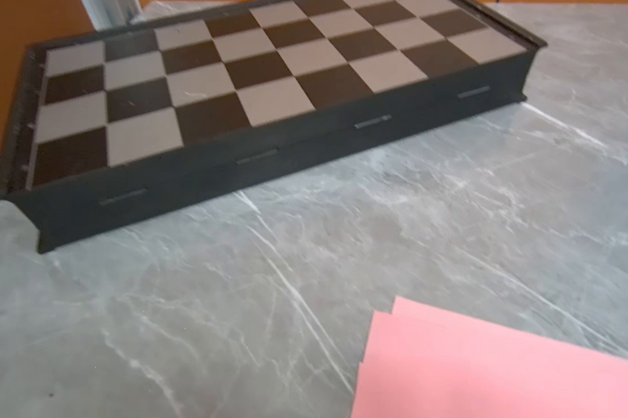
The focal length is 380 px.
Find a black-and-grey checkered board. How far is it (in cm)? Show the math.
Pixel: (144, 92)
Edge pixels: (36, 119), (464, 9)
Apparent size = sqrt((464 - 36)**2 + (119 - 9)**2) = 442 px
Actual size ~ 28.3 cm
Depth = focal length * actual size / apparent size = 380 * 28.3 / 442 = 24.3 cm
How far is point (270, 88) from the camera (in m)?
0.22
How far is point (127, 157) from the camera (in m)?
0.19
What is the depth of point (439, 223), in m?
0.20
